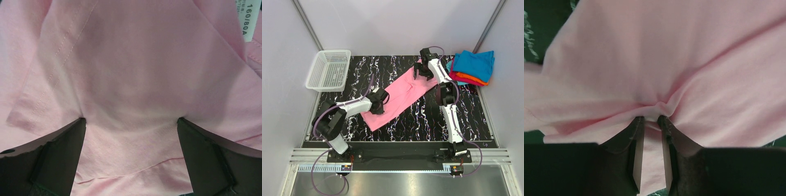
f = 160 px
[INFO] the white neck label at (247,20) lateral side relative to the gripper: Right.
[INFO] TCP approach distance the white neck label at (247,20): 1.6 cm.
